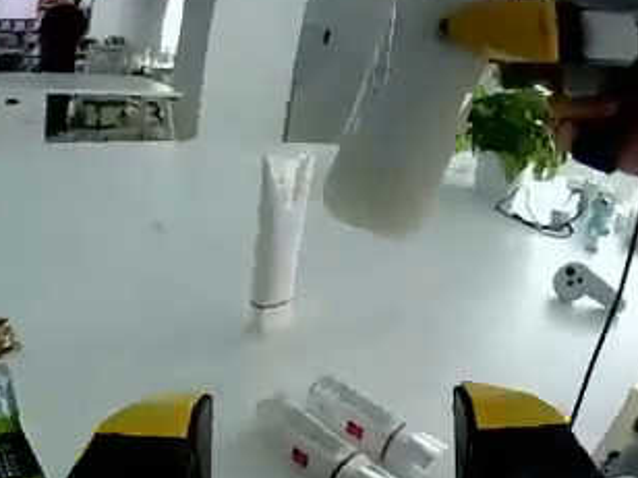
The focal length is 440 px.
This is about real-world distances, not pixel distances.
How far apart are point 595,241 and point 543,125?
0.343 meters

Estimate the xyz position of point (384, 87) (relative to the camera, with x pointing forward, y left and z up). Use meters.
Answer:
(0.170, -0.027, 0.061)

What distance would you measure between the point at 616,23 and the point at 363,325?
0.401 meters

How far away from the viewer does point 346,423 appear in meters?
0.328

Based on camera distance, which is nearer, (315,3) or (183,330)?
(183,330)

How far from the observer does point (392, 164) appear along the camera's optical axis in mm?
178

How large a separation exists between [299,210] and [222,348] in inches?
6.03

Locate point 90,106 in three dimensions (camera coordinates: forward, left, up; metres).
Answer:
(3.424, 2.073, 1.143)

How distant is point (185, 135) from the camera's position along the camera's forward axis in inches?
110.76

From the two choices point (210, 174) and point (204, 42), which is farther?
point (204, 42)

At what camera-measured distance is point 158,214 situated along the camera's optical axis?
0.675 metres

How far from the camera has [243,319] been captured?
1.503ft

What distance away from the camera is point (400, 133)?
172mm

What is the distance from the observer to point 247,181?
925mm

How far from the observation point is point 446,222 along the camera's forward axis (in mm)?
887

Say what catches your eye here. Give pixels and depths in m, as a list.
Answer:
- white pump bottle (415, 96): 0.164 m
- upright tube (280, 234): 0.409 m
- white table (100, 272): 0.479 m

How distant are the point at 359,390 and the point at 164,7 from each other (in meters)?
6.029

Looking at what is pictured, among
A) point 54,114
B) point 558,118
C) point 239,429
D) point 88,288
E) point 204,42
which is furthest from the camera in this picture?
point 54,114
